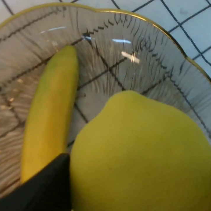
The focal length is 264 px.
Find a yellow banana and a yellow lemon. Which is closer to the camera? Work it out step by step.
Yellow banana: at (50, 108), depth: about 20.1 cm
Yellow lemon: at (145, 152), depth: about 9.3 cm
Depths: 9.3 < 20.1
Closer to the camera: yellow lemon
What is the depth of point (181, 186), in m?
0.090
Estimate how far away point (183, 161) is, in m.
0.094
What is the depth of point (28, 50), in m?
0.227
